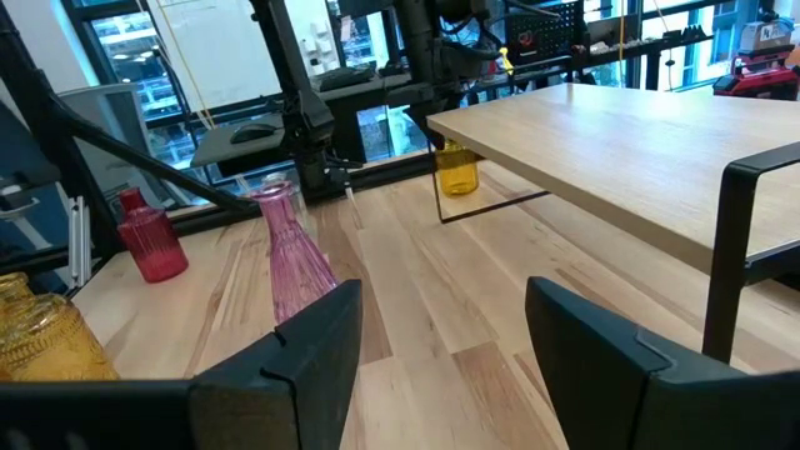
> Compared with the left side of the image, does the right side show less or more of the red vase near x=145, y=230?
Less
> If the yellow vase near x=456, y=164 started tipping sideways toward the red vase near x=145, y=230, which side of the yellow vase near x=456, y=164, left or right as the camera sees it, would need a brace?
Left
